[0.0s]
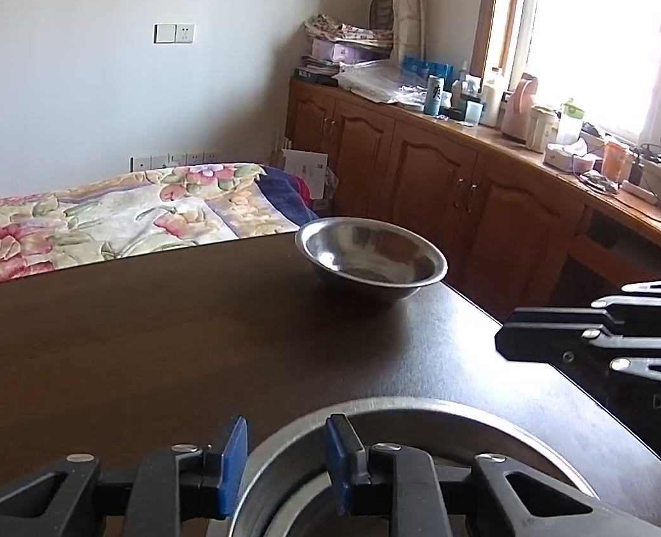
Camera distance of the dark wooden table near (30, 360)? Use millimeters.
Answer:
I'd estimate 274 millimetres.
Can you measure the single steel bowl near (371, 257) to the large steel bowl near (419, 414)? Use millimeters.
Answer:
Straight line: 266 millimetres.
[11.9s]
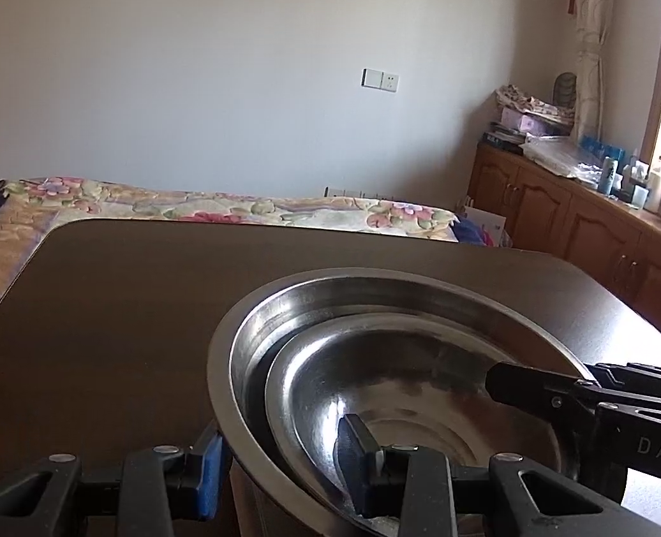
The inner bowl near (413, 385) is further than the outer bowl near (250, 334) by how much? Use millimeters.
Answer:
by 36 millimetres
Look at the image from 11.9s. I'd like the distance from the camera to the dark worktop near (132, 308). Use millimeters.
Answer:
It's 332 millimetres away.
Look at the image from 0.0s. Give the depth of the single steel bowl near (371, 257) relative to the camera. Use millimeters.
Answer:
Depth: 465 millimetres.
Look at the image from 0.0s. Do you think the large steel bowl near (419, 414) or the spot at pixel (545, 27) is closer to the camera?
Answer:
The large steel bowl near (419, 414), by the look of it.
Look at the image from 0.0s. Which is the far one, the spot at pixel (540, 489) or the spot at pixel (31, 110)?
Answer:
The spot at pixel (31, 110) is the farther one.
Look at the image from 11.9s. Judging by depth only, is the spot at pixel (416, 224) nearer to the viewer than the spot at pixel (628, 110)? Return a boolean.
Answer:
True
